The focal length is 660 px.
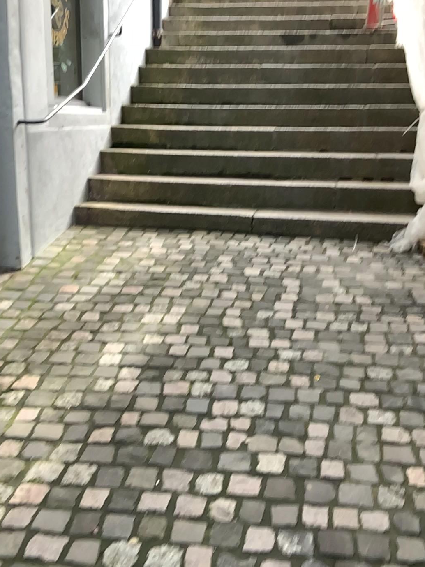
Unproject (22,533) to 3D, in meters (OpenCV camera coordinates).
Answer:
(-0.53, 0.70, 1.87)

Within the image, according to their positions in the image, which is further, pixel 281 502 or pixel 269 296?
pixel 269 296

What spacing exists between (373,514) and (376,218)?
2.64m

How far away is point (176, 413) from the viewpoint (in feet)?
7.90

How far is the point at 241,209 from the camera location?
14.9 ft

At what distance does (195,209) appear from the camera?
180 inches

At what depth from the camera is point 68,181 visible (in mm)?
4376

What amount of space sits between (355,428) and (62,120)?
9.24 feet

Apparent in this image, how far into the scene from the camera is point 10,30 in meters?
3.52

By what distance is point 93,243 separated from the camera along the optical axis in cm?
411

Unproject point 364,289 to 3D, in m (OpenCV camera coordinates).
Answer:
(0.78, 0.03, 3.37)

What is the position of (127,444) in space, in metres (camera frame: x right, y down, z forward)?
(-0.29, 0.54, 2.24)

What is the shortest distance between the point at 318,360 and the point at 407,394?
1.32 ft

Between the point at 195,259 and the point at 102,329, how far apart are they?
3.19 feet

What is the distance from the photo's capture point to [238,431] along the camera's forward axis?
7.53 feet

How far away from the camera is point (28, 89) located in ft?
12.3

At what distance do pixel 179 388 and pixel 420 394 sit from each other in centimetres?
92

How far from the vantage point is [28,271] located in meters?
3.68

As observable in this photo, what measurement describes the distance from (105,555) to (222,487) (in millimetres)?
415
